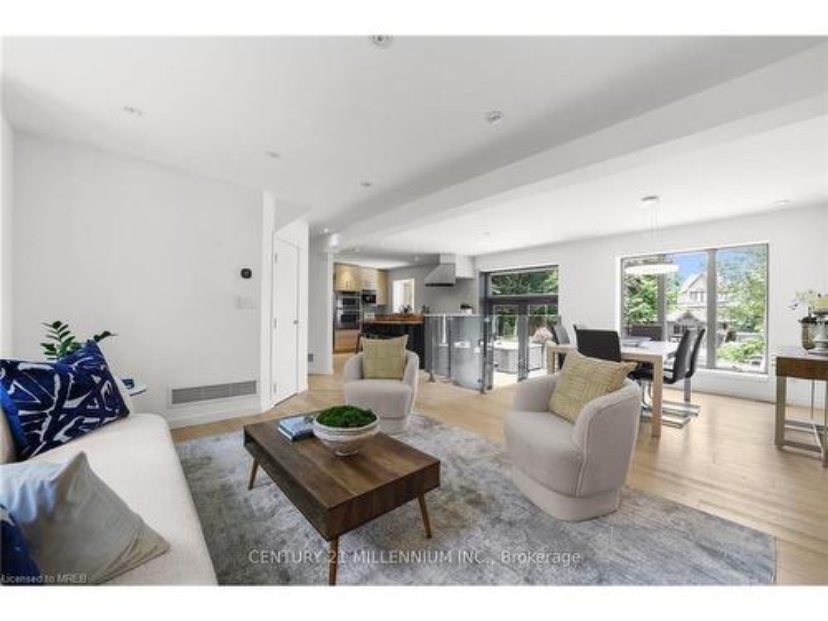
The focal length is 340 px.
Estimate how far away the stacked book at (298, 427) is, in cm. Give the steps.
Edges: (277, 427), (312, 427)
Physical size: about 20.2 cm
Apparent size = 312 - 277 = 35 px
Distance = focal length * physical size / apparent size = 340 * 20.2 / 35 = 196.2 cm
